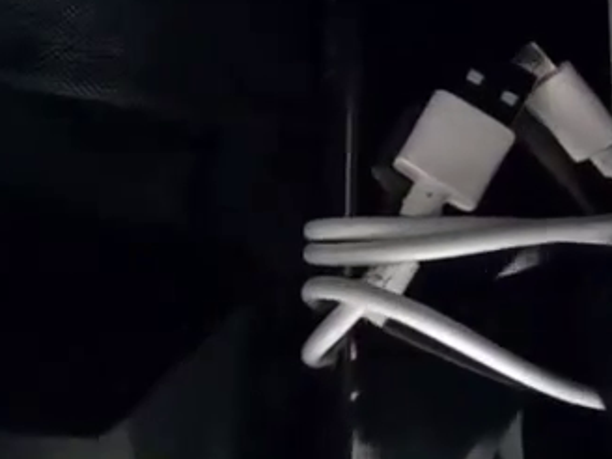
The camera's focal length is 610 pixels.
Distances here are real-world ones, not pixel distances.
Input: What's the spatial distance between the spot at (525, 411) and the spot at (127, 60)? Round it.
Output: 4 inches.
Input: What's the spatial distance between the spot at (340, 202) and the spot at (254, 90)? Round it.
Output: 1 inch.
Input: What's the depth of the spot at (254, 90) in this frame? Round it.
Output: 4 inches.
